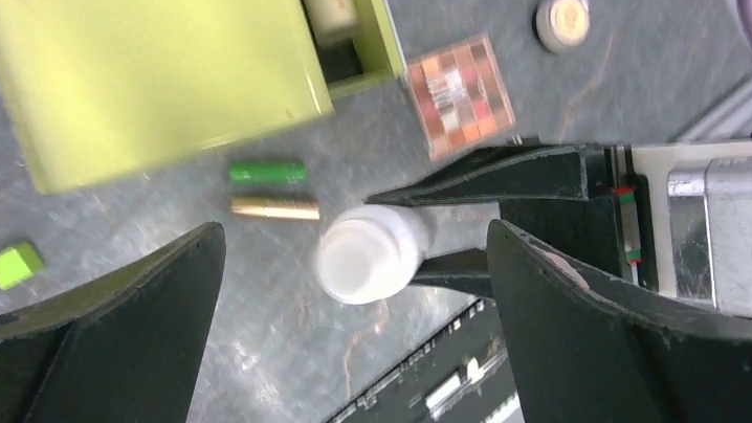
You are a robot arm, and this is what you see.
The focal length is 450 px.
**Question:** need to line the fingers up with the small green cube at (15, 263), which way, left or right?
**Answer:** left

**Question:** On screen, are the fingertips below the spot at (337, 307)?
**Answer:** no

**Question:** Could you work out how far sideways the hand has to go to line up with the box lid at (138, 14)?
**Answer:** left 10.4 cm

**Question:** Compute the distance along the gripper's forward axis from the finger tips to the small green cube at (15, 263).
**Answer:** 8.8 cm

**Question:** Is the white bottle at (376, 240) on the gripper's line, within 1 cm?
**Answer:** no

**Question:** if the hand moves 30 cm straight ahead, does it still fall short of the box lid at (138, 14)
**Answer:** no

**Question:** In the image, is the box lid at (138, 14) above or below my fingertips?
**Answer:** above

